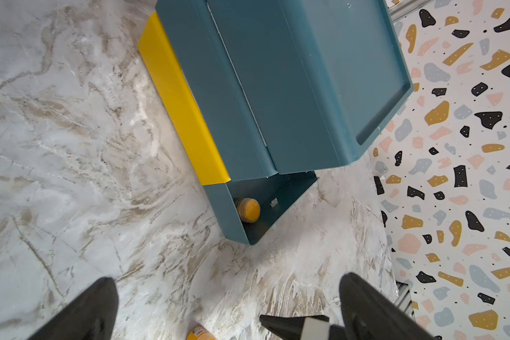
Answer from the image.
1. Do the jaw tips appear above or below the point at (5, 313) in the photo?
In the photo, the jaw tips are above the point at (5, 313).
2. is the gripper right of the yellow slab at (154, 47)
yes
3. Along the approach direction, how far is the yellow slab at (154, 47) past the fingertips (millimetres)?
Estimated 236 millimetres.
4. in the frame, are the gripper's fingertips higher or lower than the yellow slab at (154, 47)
In the frame, the gripper's fingertips appear lower than the yellow slab at (154, 47).
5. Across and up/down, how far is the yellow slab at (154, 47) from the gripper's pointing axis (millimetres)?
Shift 86 millimetres to the left and 74 millimetres up.
